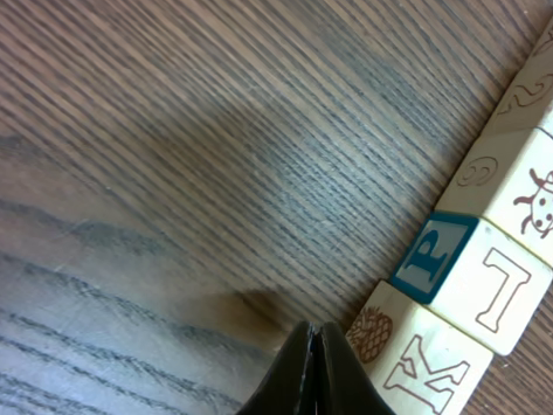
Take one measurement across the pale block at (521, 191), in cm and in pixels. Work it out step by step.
Physical size ≈ 3.0 cm
Opposite edges: (499, 229), (552, 139)
Size in the image = √((552 − 499)² + (229 − 139)²) = 104 px
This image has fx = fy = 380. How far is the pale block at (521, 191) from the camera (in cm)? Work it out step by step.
Depth = focal length × physical size / size in the image = 380 × 3.0 / 104 = 11.0 cm
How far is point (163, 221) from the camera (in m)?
0.12
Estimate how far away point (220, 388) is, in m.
0.12
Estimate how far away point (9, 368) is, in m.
0.11
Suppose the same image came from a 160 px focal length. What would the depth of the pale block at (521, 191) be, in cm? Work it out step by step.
Depth = focal length × physical size / size in the image = 160 × 3.0 / 104 = 4.6 cm
